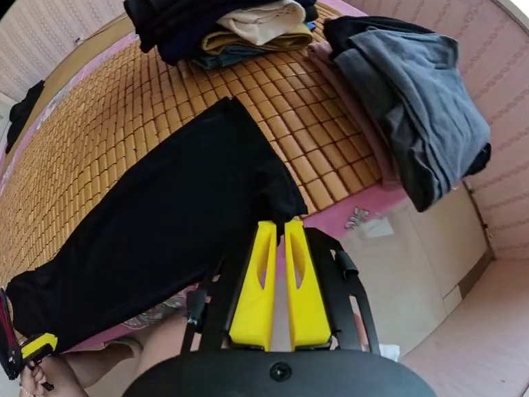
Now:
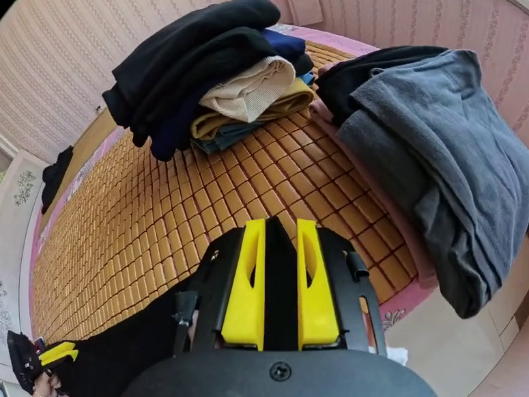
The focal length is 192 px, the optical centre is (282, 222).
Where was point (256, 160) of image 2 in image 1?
[255, 78]
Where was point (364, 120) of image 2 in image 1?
[356, 55]
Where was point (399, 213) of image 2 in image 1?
[371, 131]
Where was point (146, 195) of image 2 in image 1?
[135, 103]
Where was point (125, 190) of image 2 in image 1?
[110, 103]
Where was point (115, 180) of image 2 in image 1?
[98, 97]
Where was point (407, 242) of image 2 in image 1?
[375, 153]
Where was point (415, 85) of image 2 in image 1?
[398, 44]
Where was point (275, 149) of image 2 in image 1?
[273, 73]
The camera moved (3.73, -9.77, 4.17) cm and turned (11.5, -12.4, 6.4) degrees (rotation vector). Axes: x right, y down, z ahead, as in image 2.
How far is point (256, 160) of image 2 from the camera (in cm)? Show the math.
In image 1: (255, 78)
Lens distortion: too large to triangulate
Estimated depth ≈ 31.9 cm
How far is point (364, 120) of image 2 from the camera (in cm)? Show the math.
In image 1: (356, 55)
Lens distortion: too large to triangulate
Estimated depth ≈ 17.7 cm
